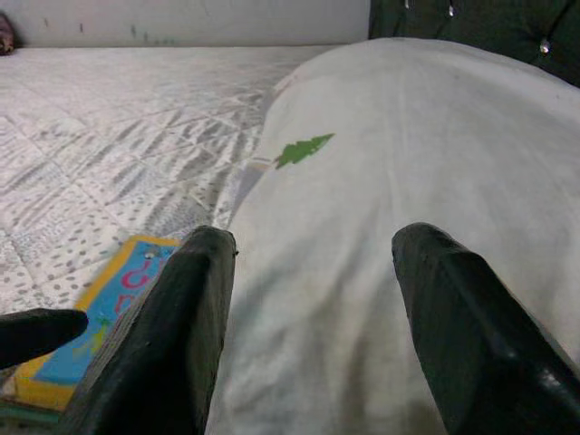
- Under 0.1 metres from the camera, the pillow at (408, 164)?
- no
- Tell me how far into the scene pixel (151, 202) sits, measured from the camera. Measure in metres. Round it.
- 0.47 metres
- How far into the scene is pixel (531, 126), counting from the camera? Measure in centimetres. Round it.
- 22 centimetres
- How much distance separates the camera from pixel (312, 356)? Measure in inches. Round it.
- 7 inches
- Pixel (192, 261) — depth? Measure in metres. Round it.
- 0.07 metres
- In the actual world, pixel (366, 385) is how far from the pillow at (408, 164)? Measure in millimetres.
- 120 millimetres
